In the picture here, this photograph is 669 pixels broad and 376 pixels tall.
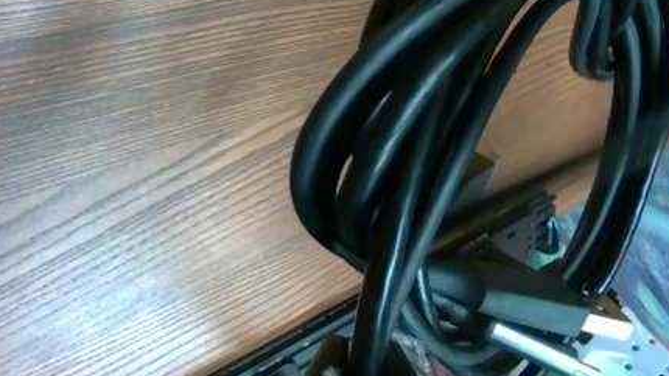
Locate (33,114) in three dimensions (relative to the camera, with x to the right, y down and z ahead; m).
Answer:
(-0.178, -0.044, 0.312)

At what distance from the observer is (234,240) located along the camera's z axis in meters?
0.415

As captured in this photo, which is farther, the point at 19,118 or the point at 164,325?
the point at 164,325

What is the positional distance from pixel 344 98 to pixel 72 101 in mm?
284

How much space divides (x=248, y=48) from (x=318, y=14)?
62mm

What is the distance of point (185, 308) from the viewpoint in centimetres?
41.3

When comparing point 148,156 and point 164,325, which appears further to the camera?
point 164,325

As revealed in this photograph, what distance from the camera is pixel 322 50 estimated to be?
39.8 centimetres

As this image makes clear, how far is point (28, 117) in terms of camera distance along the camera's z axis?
1.022ft

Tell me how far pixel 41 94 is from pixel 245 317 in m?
0.238

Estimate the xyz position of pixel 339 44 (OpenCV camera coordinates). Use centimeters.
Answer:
(0.5, -11.5, 40.4)

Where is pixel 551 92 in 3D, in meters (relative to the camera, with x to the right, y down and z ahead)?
(0.253, -0.112, 0.571)

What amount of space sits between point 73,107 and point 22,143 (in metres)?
0.036

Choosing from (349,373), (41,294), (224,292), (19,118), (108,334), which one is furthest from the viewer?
(224,292)

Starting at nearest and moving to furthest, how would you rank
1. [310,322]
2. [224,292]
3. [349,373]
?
[349,373] → [224,292] → [310,322]

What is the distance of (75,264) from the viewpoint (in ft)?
1.167

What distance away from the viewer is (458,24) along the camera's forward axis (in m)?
0.089

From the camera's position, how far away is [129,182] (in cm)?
35.6

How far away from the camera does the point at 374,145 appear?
9.1 cm

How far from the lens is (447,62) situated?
0.087 metres

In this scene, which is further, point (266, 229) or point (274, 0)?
point (266, 229)

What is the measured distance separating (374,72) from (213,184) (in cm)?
31.6

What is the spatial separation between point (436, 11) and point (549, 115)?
1.819ft
